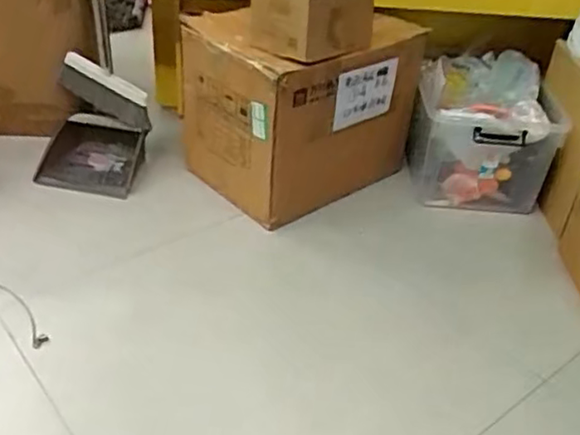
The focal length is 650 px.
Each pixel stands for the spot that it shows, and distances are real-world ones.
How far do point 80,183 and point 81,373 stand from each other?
60.1 cm

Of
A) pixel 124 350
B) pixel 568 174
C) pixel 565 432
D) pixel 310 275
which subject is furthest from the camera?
pixel 568 174

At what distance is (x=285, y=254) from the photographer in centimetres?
147.6

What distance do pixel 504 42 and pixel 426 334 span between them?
1075 millimetres

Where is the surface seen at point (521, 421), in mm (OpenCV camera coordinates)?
(413, 363, 1151)

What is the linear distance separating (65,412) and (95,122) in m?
0.852

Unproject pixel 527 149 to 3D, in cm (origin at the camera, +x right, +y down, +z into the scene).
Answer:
(59.3, -16.9, 161.3)

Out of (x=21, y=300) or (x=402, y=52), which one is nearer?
(x=21, y=300)

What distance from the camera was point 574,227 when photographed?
140.1 centimetres

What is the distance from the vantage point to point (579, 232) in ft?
4.556

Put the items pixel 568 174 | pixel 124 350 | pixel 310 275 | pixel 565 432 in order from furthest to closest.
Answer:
pixel 568 174 → pixel 310 275 → pixel 124 350 → pixel 565 432

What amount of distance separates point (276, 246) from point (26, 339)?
1.839ft

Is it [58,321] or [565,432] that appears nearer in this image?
[565,432]

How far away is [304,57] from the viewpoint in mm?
1380

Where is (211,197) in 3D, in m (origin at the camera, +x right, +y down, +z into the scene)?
(-0.199, -0.051, 1.628)

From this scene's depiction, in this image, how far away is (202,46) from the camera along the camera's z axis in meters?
1.502

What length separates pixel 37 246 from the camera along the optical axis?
1448 mm

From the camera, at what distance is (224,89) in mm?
1479

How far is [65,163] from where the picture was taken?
66.92 inches

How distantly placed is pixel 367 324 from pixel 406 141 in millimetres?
570

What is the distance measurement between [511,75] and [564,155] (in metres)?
0.314

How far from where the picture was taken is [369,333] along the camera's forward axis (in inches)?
51.28

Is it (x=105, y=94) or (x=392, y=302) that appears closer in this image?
(x=392, y=302)
